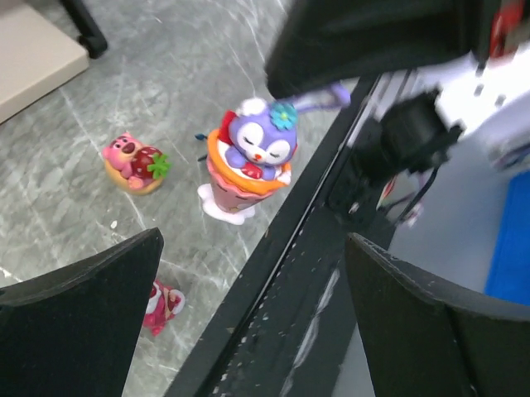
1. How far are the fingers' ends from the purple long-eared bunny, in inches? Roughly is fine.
2 in.
